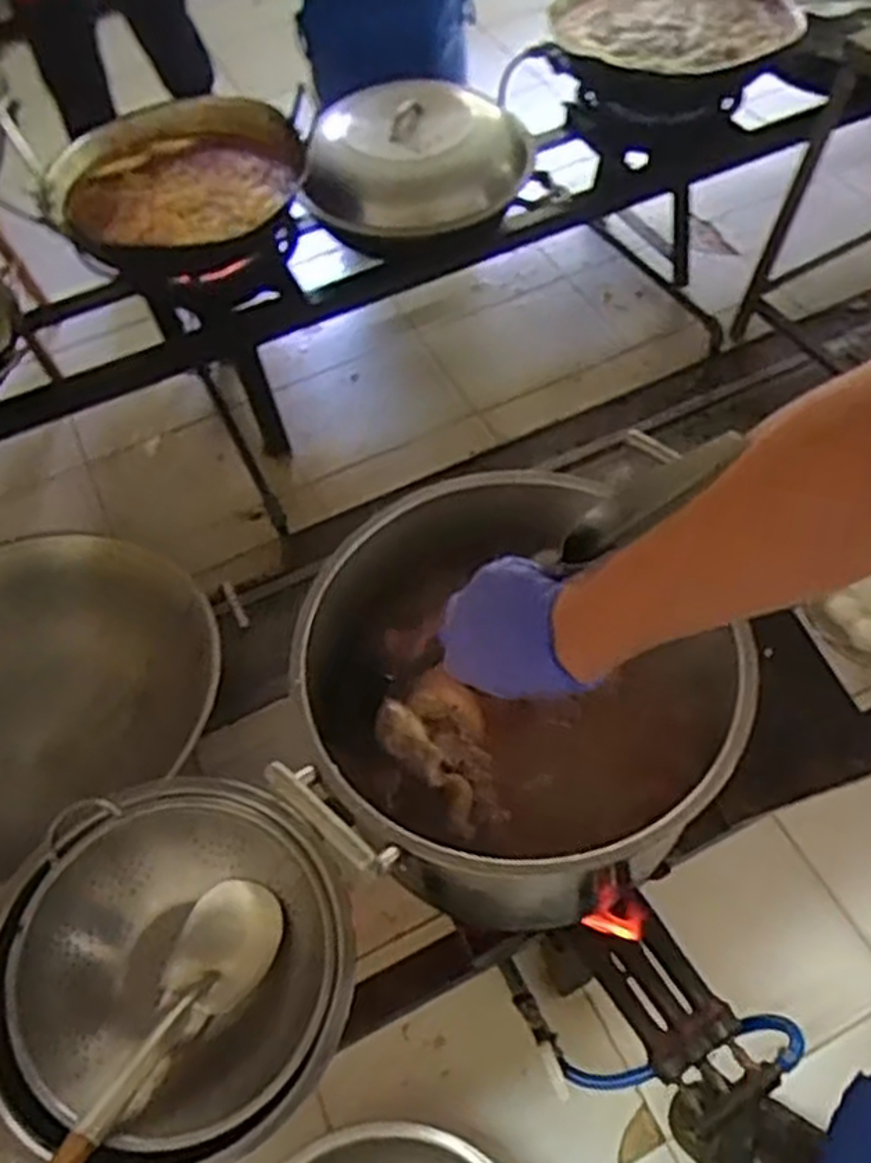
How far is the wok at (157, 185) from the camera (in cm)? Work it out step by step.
Opposite edges: (54, 225), (304, 142)
Real size ≈ 45.0 cm
Size in the image = sqrt((304 - 54)^2 + (225 - 142)^2) = 263 px
Focal length ≈ 920 px
Depth = focal length * real size / size in the image = 920 * 45.0 / 263 = 157.4 cm
